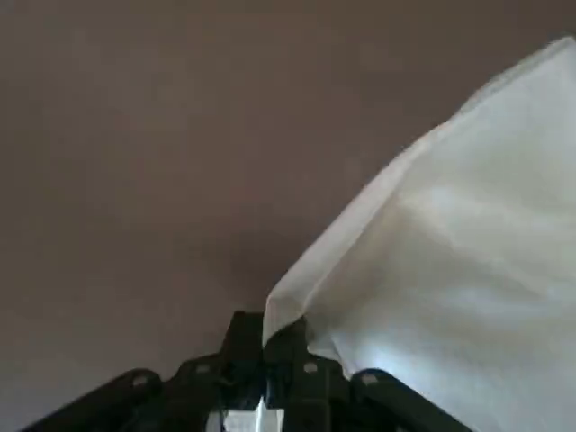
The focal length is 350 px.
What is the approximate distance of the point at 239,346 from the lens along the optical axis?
0.116 m

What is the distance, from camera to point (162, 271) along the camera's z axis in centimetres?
19.5

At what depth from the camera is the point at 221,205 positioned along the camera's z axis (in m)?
0.190

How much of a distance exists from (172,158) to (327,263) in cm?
10.5

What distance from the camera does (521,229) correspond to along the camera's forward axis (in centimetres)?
15.0

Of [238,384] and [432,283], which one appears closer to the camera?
[238,384]

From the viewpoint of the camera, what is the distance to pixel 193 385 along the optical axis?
9.5cm

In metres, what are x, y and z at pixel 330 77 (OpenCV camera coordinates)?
(0.021, -0.074, 0.180)

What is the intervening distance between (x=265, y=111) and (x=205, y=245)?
7.9 cm

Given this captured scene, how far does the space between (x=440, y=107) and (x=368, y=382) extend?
13.2 centimetres

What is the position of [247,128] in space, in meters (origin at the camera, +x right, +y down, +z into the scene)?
(-0.024, -0.049, 0.188)

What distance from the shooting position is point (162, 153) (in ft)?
0.644

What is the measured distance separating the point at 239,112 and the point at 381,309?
0.126 meters

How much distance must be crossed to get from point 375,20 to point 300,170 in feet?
0.279

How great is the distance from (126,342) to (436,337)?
0.169 metres

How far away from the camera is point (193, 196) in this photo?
0.632ft

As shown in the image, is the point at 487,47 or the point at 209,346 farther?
the point at 209,346

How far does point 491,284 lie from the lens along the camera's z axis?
156 millimetres

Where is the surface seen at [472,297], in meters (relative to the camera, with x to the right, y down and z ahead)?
(0.084, 0.036, 0.159)

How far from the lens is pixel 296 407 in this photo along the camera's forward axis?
0.082 metres

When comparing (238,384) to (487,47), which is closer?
(238,384)
